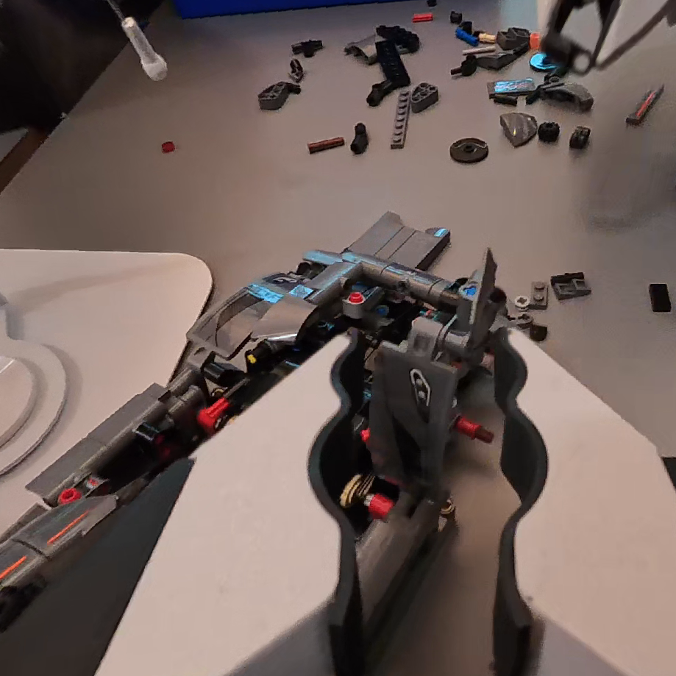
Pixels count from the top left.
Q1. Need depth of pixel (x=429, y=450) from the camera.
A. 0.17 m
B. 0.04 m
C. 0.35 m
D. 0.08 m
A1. A. 0.17 m

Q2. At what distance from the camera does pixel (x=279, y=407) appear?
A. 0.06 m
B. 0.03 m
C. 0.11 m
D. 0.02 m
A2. C. 0.11 m

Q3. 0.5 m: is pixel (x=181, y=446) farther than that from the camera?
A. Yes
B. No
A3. B. No

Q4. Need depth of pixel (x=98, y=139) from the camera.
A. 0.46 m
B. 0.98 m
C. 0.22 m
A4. A. 0.46 m

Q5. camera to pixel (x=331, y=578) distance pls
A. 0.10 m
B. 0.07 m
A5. B. 0.07 m

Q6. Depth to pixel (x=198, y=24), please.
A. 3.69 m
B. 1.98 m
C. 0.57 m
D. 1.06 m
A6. C. 0.57 m

